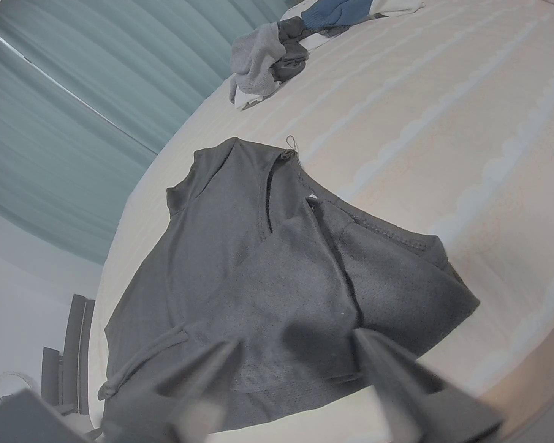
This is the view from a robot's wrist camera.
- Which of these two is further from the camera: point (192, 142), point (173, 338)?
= point (192, 142)
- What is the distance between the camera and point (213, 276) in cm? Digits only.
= 20
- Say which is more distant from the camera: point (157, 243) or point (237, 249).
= point (157, 243)
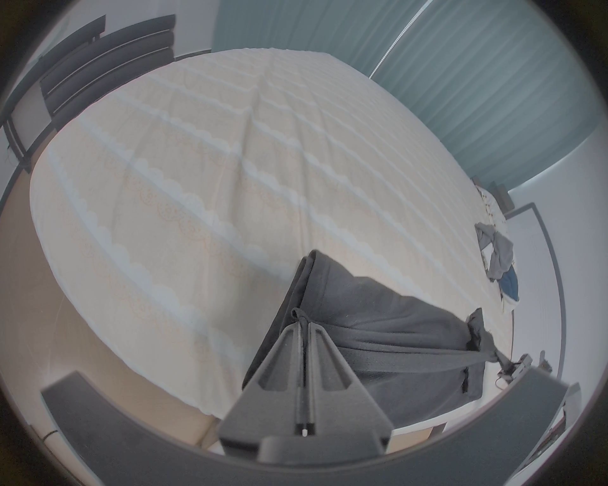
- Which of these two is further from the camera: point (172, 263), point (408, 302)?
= point (408, 302)
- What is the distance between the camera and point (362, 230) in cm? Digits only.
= 20
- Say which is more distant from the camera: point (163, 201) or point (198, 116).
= point (198, 116)
